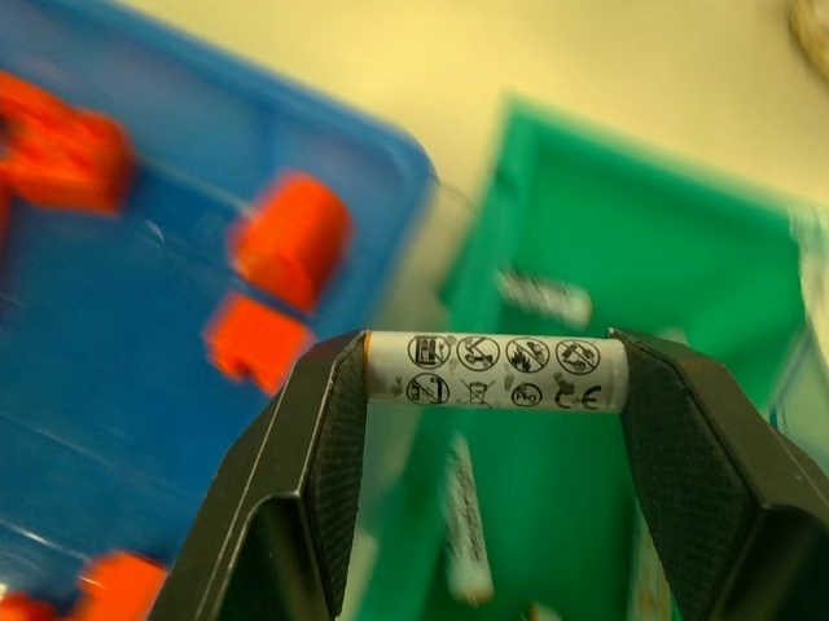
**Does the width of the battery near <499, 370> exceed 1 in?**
Nope

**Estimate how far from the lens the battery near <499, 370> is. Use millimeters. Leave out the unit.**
92

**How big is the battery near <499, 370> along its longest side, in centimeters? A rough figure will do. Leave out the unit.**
5

